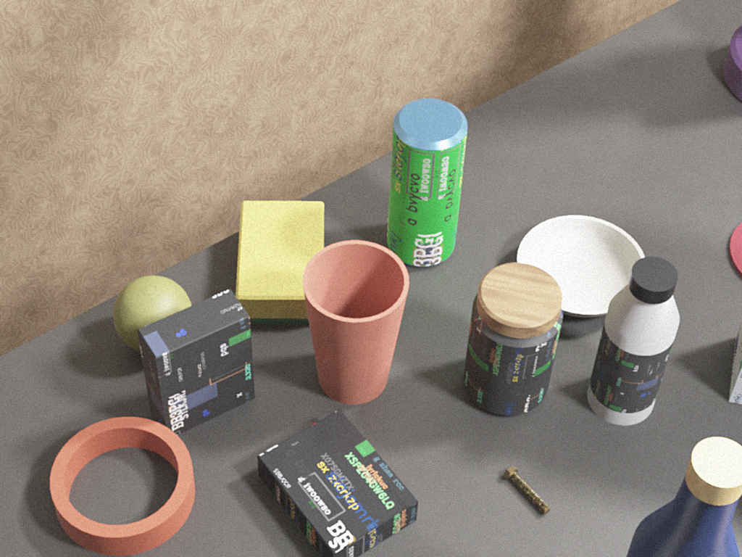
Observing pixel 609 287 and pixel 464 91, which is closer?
pixel 609 287

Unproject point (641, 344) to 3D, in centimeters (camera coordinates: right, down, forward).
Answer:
(17.9, 4.4, 93.8)

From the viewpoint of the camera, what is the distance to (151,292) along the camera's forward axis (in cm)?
100.3

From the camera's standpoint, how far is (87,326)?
1054 millimetres

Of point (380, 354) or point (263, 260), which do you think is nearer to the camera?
point (380, 354)

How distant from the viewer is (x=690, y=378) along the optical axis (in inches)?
40.85

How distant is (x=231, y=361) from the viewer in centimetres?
96.7

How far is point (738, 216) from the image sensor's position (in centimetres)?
114.3

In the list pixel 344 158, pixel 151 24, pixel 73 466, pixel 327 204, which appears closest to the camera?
pixel 73 466

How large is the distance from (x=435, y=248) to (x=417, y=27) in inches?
21.72

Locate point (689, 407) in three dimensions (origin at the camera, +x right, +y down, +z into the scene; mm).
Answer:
(229, 93, 1021)

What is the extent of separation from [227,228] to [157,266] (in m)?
0.091

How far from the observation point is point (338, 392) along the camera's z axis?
1.005m

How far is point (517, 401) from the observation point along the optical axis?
3.256 feet

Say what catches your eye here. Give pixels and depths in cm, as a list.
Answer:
- box (337, 488): 94.0 cm
- jar (513, 339): 94.4 cm

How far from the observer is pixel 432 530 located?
95.1cm

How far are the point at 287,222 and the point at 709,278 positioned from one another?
329mm

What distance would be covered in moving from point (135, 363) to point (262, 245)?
0.425ft
